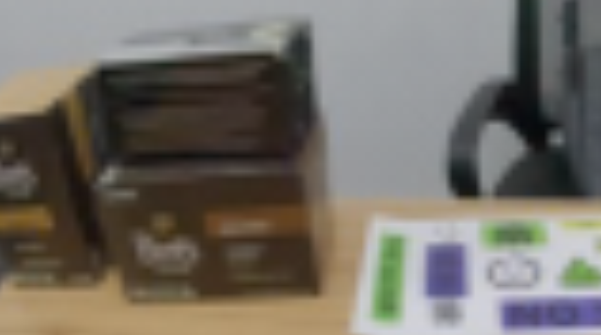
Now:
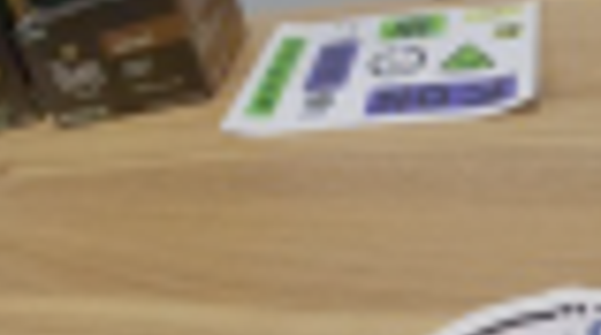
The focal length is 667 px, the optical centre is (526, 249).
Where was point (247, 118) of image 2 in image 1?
[374, 322]
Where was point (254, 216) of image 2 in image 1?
out of view
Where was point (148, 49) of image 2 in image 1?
[261, 236]
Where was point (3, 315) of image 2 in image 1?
out of view
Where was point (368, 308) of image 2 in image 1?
out of view
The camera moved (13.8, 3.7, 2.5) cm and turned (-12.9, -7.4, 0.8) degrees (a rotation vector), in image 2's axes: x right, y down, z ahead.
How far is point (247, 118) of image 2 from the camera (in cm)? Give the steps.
In image 1: (374, 322)
Lens distortion: too large to triangulate
Depth ≈ 39.8 cm
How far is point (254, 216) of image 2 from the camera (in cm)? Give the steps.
In image 1: out of view, so can't triangulate
Depth ≈ 33.9 cm
